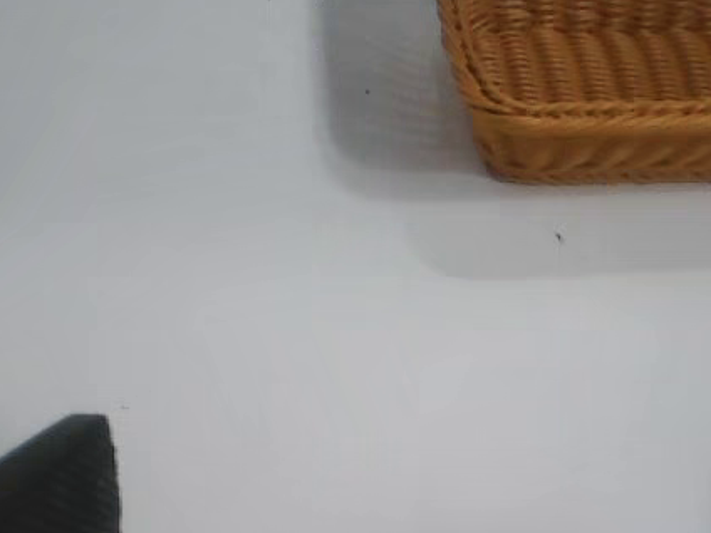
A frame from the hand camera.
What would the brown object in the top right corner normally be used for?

Holding or carrying small items

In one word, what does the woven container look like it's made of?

Wicker

Where along the depth axis is point 138,248, counting from the camera?

Approx. 15.9 inches.

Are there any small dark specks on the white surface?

Yes, a few small dark specks are scattered on it.

